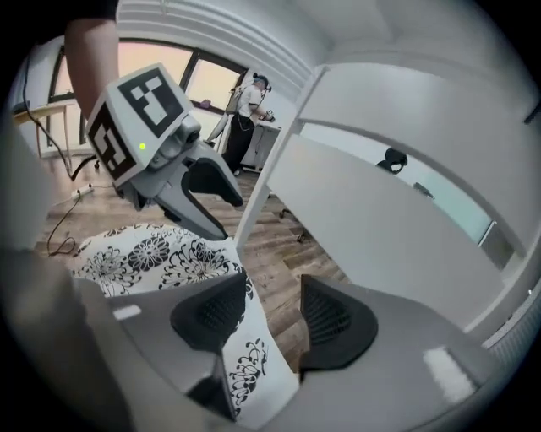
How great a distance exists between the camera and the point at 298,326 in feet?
1.837

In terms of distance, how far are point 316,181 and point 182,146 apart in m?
0.159

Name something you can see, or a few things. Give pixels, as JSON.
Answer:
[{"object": "person", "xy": [250, 109]}]

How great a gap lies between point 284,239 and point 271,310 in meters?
0.648

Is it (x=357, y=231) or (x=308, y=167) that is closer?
(x=357, y=231)

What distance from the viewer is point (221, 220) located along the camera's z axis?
41.34 inches

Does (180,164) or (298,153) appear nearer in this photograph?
(180,164)

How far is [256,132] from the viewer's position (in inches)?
82.57

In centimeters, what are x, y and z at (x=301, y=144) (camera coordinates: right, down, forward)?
(4.5, -10.7, 18.3)

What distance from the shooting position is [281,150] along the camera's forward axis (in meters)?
0.214

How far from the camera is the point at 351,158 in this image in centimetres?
12.5

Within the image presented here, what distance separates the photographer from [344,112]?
4.90 inches

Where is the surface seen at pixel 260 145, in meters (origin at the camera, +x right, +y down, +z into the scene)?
(-0.214, -1.290, 2.254)

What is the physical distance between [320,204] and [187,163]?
16.7cm

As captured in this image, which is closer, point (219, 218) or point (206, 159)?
point (206, 159)

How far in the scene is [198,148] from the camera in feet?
0.423

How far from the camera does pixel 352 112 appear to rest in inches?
4.58

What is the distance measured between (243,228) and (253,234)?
0.789 m
